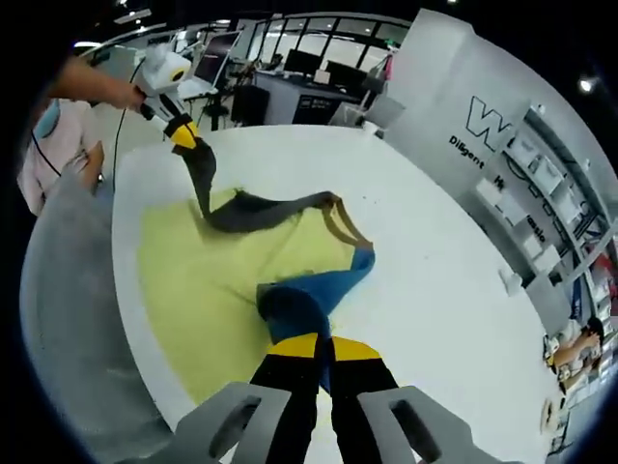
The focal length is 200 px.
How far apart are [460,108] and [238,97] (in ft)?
9.219

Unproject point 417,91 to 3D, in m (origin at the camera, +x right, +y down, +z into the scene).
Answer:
(1.203, -1.866, 1.823)

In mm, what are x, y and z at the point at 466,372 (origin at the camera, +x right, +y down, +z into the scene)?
(312, 281, 284)

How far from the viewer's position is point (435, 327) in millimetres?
341

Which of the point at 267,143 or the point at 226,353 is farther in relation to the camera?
the point at 267,143

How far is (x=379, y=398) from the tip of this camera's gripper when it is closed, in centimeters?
7.8

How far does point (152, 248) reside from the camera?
0.834 feet

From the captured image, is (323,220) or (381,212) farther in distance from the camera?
(381,212)

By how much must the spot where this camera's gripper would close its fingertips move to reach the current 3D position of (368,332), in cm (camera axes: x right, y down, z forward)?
(6.4, 8.9, 17.0)

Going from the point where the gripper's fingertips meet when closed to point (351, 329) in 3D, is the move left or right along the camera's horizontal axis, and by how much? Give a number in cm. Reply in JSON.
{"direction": "right", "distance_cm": 3.7}

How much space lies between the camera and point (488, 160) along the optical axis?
1642mm

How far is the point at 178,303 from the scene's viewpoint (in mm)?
226

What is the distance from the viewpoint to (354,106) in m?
2.098

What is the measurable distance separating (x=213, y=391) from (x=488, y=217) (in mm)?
2700

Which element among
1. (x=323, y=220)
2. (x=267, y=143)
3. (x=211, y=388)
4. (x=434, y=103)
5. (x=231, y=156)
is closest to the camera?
(x=211, y=388)

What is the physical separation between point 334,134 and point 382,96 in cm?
191.6

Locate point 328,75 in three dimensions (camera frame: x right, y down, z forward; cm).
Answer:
(10.0, -211.2, 198.1)

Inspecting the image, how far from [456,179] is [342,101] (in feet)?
5.569

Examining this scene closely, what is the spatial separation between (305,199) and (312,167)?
195 mm

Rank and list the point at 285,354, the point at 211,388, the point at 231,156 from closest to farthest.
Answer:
1. the point at 285,354
2. the point at 211,388
3. the point at 231,156

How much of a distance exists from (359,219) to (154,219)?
1.435 ft

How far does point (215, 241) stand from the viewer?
0.308 m

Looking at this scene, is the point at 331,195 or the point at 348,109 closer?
the point at 331,195

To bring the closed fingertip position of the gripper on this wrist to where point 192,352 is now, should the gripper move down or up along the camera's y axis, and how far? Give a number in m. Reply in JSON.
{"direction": "down", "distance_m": 0.086}

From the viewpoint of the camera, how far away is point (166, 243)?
0.272 metres

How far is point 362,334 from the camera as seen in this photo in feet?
0.959

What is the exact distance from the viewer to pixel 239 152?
0.500 meters
